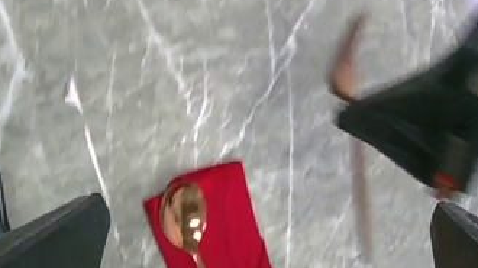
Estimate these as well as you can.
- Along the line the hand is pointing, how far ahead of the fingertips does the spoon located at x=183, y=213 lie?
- Roughly 15.1 cm.
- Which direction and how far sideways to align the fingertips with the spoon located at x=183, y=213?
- 7.7 cm to the left.
